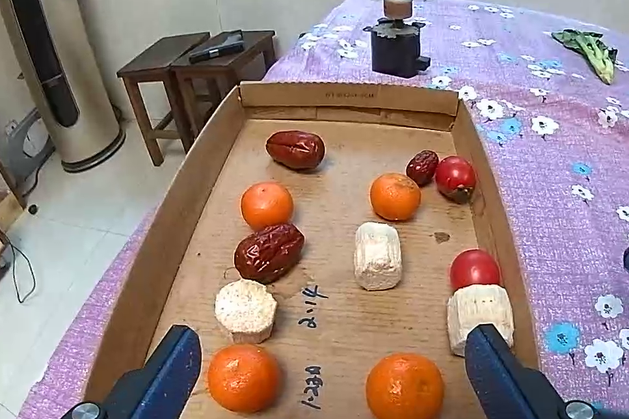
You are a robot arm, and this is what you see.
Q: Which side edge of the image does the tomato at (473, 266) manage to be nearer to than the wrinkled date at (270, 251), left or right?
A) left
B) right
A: B
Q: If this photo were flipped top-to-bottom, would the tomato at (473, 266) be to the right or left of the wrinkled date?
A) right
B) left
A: A
